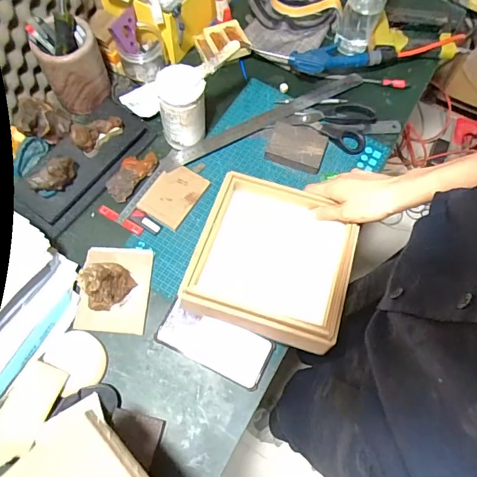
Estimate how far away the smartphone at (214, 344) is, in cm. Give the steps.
Opposite edges: (163, 320), (265, 367)
Physical size across the view ≈ 16.5 cm
Apparent size = √((265 − 163)² + (367 − 320)²) = 112 px
Focal length ≈ 410 px
Distance from the camera = focal length × physical size ÷ apparent size = 410 × 16.5 ÷ 112 = 60.4 cm
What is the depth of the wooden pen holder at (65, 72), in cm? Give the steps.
Opposite edges: (29, 37), (108, 96)
Physical size across the view ≈ 16.8 cm
Apparent size = √((108 − 29)² + (96 − 37)²) = 99 px
Distance from the camera = focal length × physical size ÷ apparent size = 410 × 16.8 ÷ 99 = 69.6 cm
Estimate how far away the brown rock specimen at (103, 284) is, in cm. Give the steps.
Opposite edges: (77, 283), (137, 284)
Physical size across the view ≈ 8.5 cm
Apparent size = √((137 − 77)² + (284 − 283)²) = 60 px
Distance from the camera = focal length × physical size ÷ apparent size = 410 × 8.5 ÷ 60 = 58.1 cm
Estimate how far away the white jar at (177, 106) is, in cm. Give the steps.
Opposite edges: (177, 63), (190, 146)
Physical size across the view ≈ 14.0 cm
Apparent size = √((190 − 177)² + (146 − 63)²) = 84 px
Distance from the camera = focal length × physical size ÷ apparent size = 410 × 14.0 ÷ 84 = 68.3 cm
